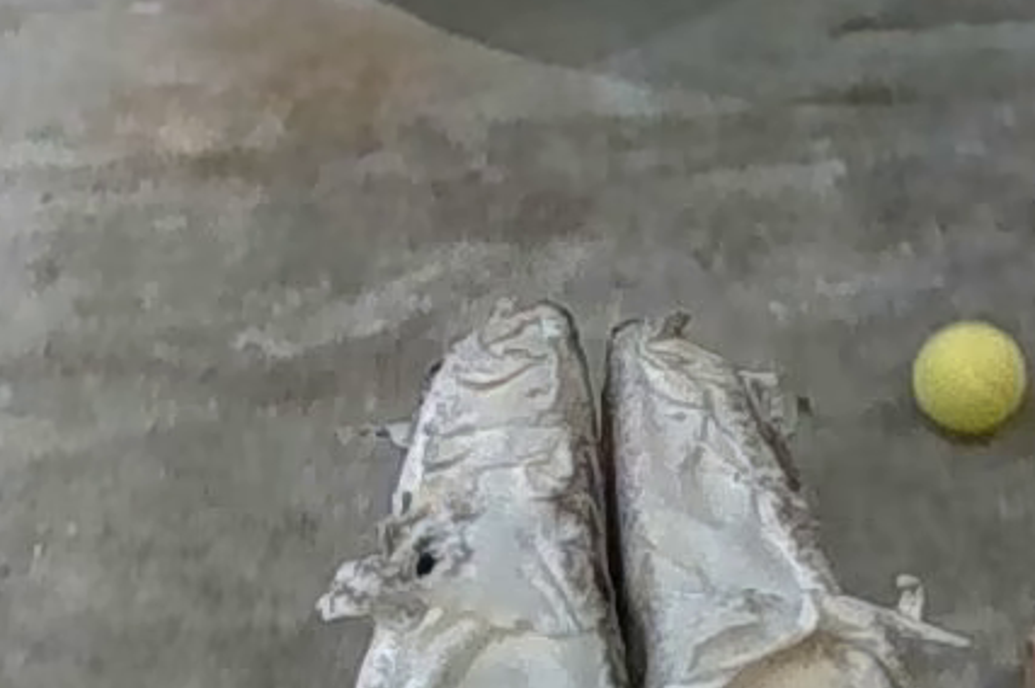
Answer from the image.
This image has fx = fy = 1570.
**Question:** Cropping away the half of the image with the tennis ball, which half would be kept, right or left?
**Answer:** left

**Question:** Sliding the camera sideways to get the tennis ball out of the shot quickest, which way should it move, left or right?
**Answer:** left

